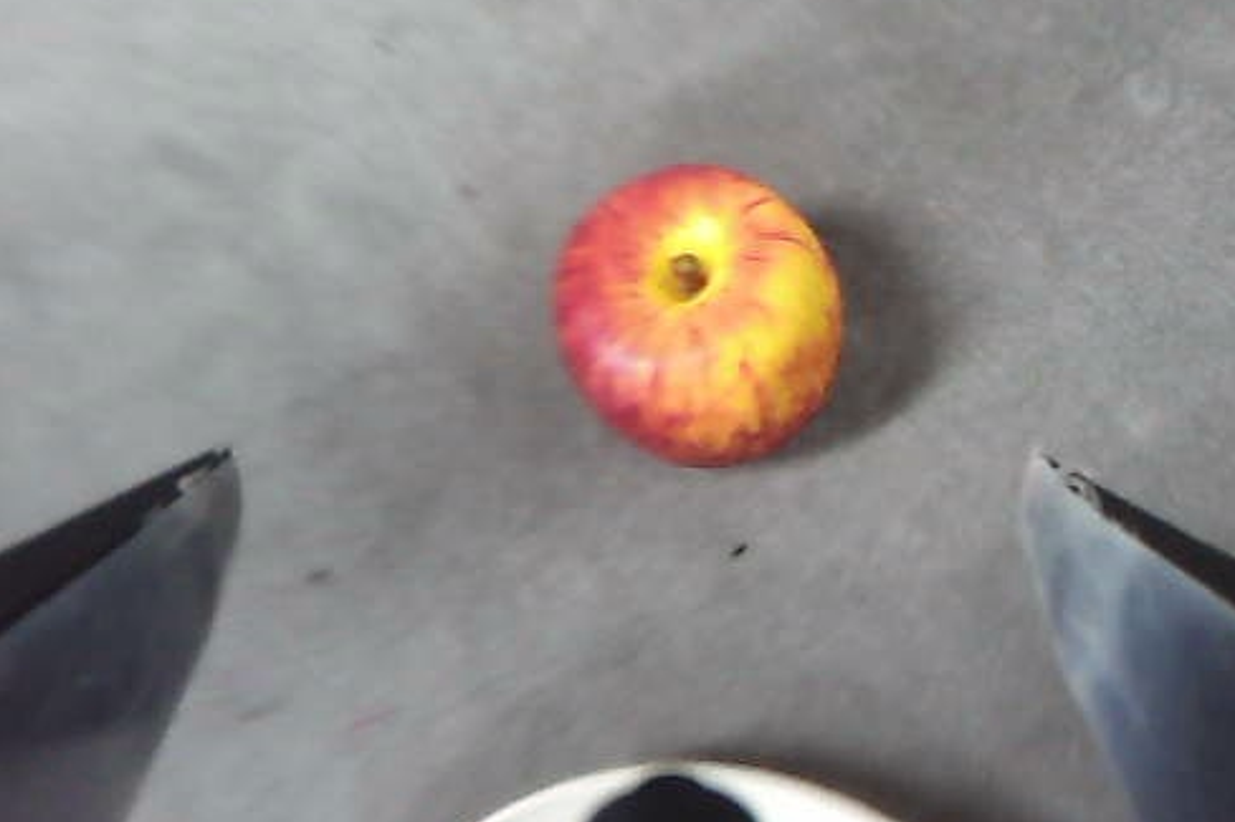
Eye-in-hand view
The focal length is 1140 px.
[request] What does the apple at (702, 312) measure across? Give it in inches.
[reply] 2.6in.
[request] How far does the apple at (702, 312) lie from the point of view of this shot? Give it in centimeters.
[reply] 25.7cm.
